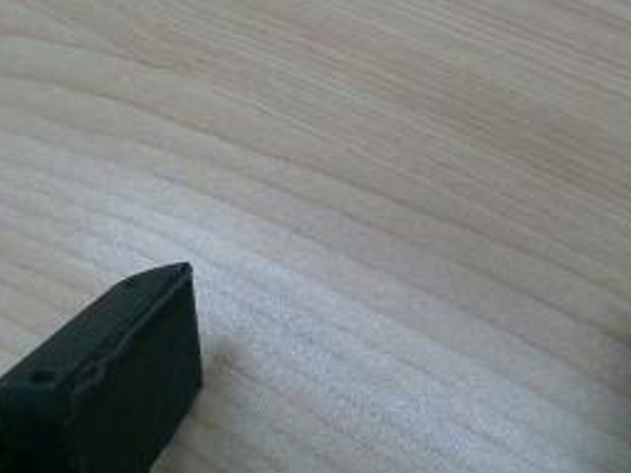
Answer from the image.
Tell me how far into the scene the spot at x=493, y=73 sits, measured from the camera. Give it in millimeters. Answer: Around 134 mm
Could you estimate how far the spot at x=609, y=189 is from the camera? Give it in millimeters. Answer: Around 115 mm
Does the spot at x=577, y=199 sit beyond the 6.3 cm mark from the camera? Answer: Yes
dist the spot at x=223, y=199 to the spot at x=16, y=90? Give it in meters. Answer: Around 0.066 m
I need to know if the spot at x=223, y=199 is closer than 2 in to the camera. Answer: No
